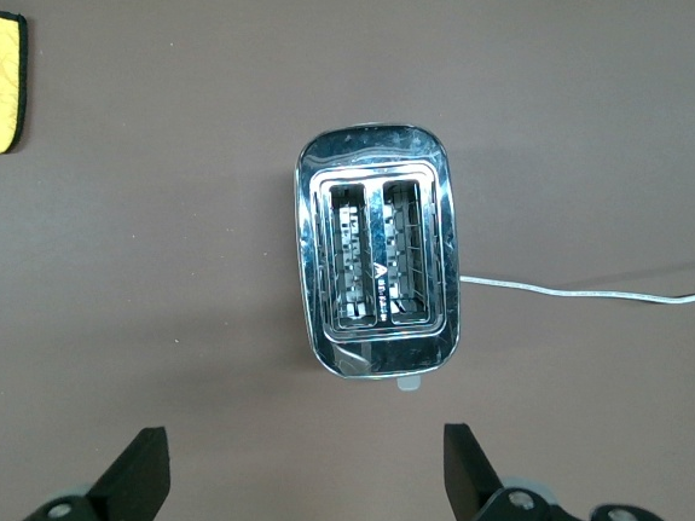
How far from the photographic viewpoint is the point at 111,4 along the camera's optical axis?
0.61m

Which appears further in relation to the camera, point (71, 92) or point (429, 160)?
point (71, 92)

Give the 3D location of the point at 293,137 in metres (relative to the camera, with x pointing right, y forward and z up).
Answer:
(-0.073, 0.626, 0.165)

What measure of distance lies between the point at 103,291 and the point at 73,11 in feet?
1.24

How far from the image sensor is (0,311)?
2.067ft

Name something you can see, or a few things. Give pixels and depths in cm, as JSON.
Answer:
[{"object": "toaster", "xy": [374, 261], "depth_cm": 45.9}]

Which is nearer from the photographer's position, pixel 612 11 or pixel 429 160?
pixel 429 160

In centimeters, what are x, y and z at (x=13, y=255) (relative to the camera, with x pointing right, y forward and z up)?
(-45.8, 62.7, 0.7)

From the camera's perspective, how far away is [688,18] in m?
0.62

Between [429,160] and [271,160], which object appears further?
[271,160]

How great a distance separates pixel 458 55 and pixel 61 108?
538 mm

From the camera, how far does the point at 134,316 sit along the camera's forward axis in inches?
25.02

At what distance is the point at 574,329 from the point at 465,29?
43.1 cm

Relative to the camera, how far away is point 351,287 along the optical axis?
463 millimetres

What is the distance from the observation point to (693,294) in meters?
0.64

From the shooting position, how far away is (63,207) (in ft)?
2.05

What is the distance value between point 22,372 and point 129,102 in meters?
0.40

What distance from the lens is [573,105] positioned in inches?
24.77
